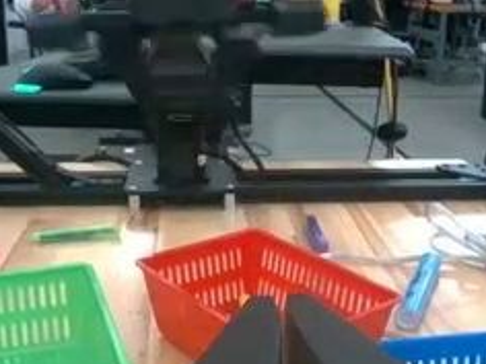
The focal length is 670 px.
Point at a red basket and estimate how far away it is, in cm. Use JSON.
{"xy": [254, 264], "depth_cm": 52.2}
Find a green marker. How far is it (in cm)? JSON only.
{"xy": [81, 233], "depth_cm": 66.8}
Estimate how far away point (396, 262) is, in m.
0.606
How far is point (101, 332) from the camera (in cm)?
40.6
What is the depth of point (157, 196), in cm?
74.5
